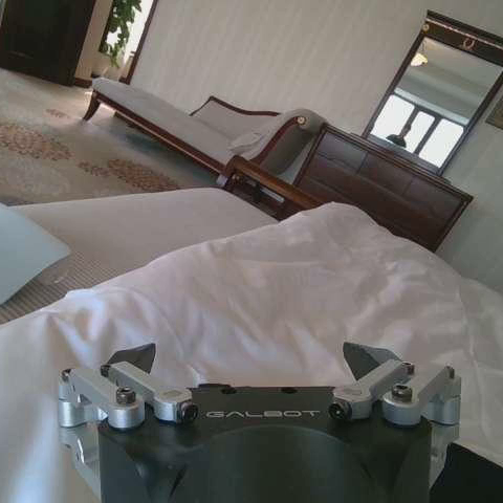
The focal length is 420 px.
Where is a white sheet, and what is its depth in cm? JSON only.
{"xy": [255, 308], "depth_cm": 51.5}
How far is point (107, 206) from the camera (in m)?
1.073
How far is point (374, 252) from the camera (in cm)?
118.1
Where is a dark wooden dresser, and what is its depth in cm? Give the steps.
Location: (350, 170)
Edges: (309, 153), (455, 221)
Span in pixels = sqrt((455 - 309)^2 + (221 - 153)^2) = 161 px
Physical span: about 108.5 cm
Distance from the camera = focal length * physical span / span in pixels = 420 * 108.5 / 161 = 283.0 cm
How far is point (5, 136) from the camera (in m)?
2.332
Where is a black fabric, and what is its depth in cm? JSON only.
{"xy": [472, 479], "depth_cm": 40.9}
